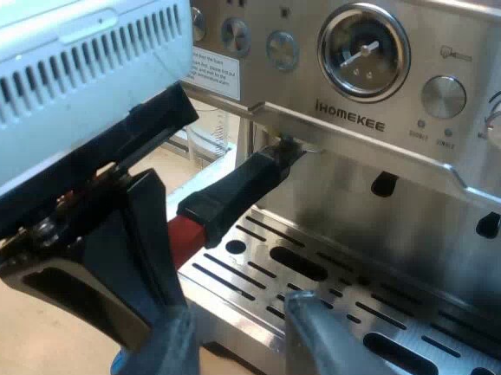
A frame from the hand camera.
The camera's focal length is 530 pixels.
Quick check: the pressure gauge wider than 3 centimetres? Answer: yes
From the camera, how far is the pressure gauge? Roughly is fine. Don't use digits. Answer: twenty-four centimetres
